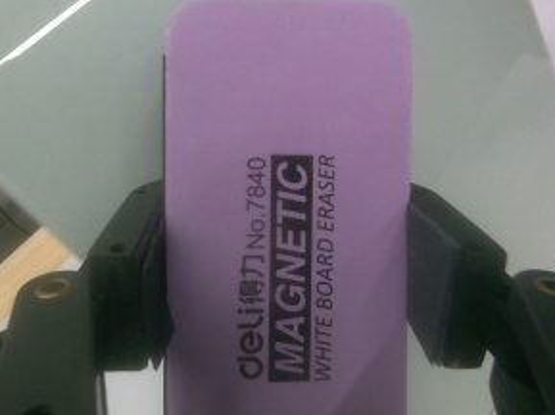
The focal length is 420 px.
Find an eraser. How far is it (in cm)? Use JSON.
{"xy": [287, 75], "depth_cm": 7.8}
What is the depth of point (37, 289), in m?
0.067
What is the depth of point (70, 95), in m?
0.110
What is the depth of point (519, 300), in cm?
6.1
